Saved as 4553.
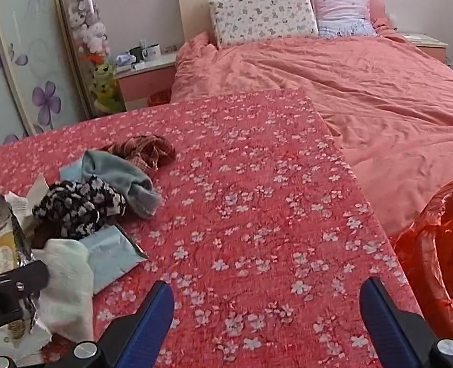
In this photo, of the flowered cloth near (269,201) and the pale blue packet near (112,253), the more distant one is the flowered cloth.
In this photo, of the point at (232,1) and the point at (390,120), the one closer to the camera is the point at (390,120).
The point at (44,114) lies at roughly 171.0 cm from the camera.
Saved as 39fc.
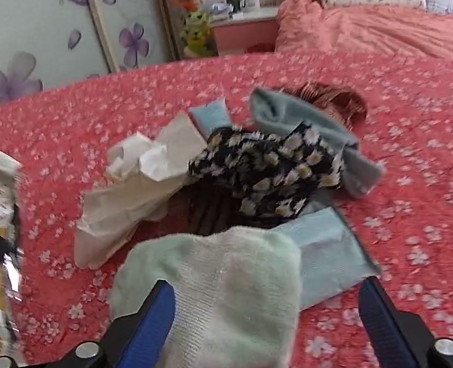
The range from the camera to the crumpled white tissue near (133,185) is 18.2 cm.
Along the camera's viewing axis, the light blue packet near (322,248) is 16.4 cm out.
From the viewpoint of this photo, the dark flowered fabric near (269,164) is 16.0 cm away.
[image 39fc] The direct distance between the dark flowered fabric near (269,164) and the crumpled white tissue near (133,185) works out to 7.9 cm.
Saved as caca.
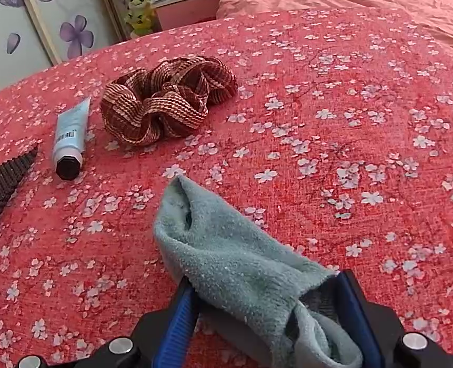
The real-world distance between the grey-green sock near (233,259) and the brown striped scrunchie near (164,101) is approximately 11.5 cm.
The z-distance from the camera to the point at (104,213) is 17.7 cm.
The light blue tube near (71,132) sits 21.4 cm from the camera.
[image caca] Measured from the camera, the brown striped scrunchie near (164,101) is 18.6 cm away.
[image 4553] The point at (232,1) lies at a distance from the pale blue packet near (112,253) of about 201.4 cm.
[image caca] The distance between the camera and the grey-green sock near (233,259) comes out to 10.6 cm.
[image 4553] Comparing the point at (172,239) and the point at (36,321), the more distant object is the point at (172,239).
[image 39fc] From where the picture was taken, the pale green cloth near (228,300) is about 13.3 cm away.
